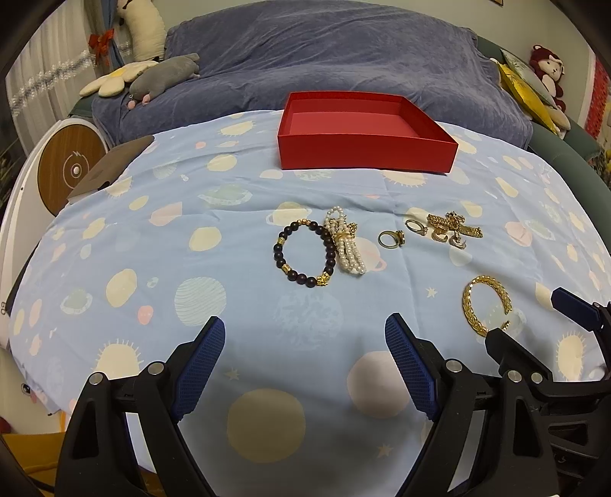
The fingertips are 3.8 cm off the work surface.
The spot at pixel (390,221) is 0.0 cm above the work surface.
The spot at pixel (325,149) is 2.7 cm above the work surface.
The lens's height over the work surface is 16.3 cm.
